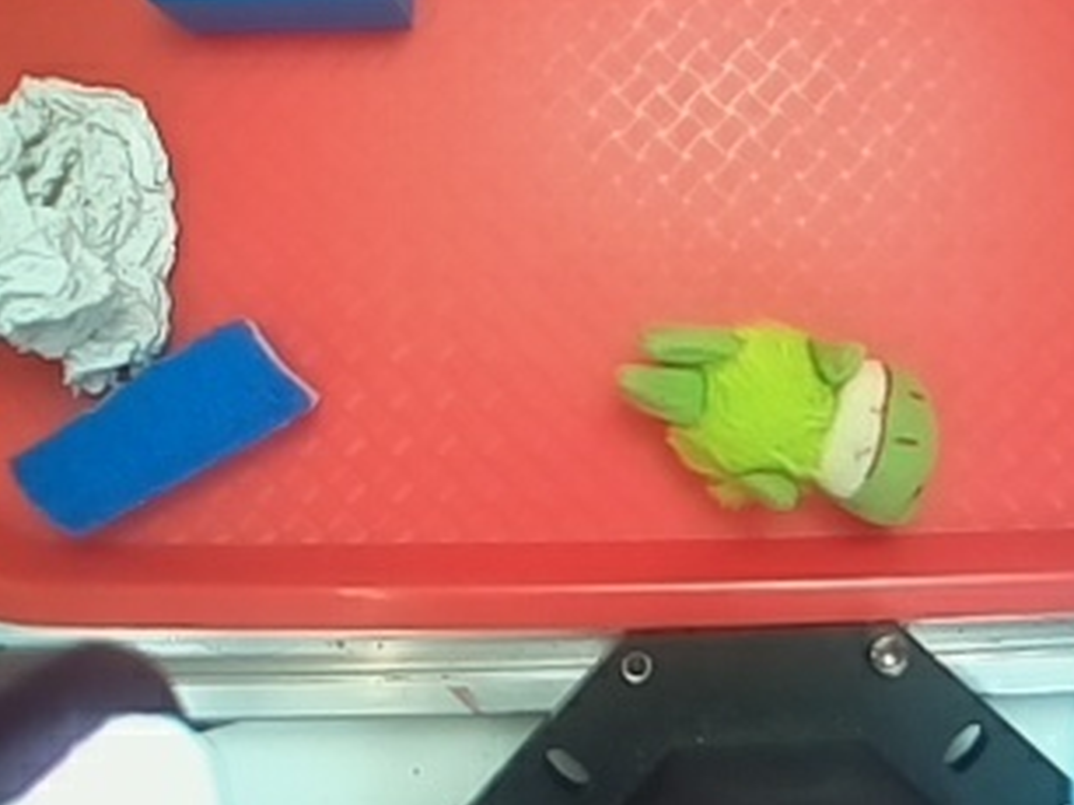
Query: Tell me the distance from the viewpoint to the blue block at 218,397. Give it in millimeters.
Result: Estimated at 270 millimeters.
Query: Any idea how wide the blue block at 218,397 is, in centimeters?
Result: About 2.7 centimeters, judging by the image.
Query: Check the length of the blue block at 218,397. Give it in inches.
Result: Looks like 2.7 inches.
